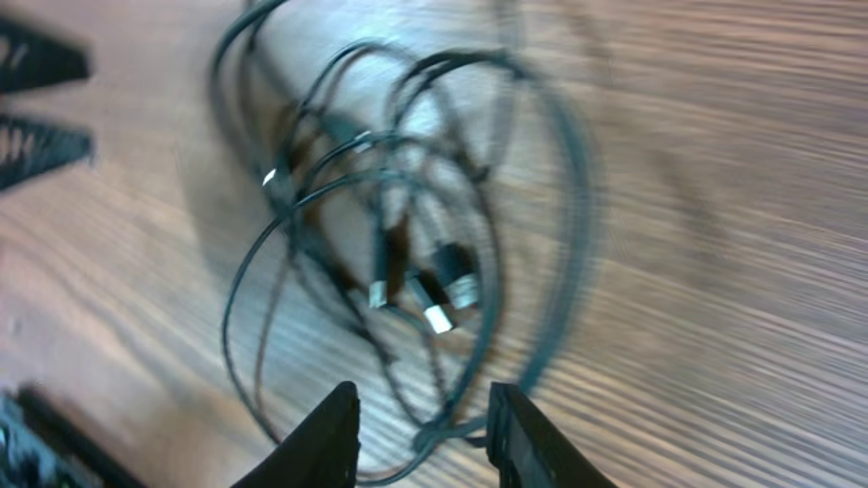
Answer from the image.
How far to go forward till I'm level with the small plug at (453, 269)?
Around 0.105 m.
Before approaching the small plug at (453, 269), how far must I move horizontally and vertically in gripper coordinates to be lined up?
Right 0.010 m, then down 0.023 m.
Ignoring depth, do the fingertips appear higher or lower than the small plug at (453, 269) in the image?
Lower.
